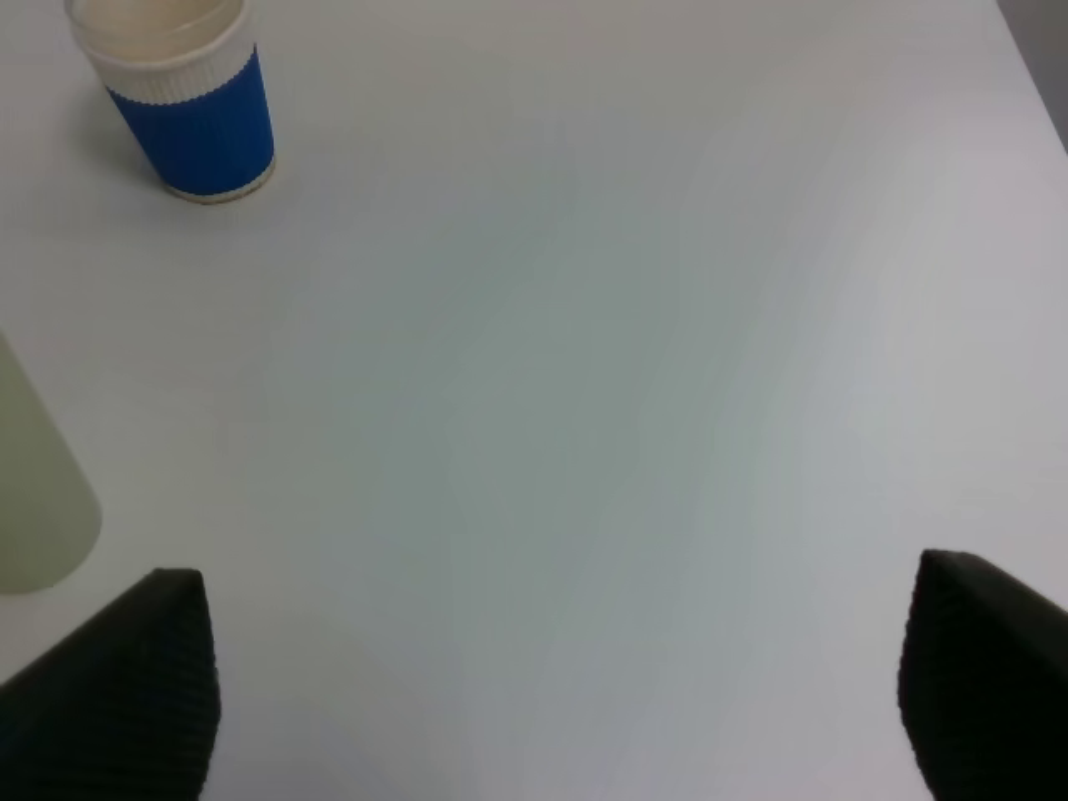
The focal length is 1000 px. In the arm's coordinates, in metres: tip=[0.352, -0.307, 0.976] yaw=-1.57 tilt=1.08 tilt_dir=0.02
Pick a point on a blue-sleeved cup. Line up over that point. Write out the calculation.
Blue-sleeved cup: pixel (176, 62)
Spot straight below the gripper: below the picture
Gap right in the picture: about -0.151 m
Gap up in the picture: about 0.316 m
Picture right, in the arm's axes = (cos(yaw), sin(yaw)) = (cos(-1.57), sin(-1.57)) = (0.001, -1.000)
Picture up, in the arm's axes = (-sin(yaw), cos(yaw)) = (1.000, 0.001)
Move = gap right * picture right + gap up * picture up = -0.151 * (0.001, -1.000) + 0.316 * (1.000, 0.001) = (0.316, 0.151) m
Goal = tip + move = (0.352, -0.307) + (0.316, 0.151) = (0.668, -0.156) m
Distance to move = sqrt(0.316^2 + 0.151^2) = 0.350 m
Lined up to begin with (within 0.02 m)? 0.350 >= 0.02, so no
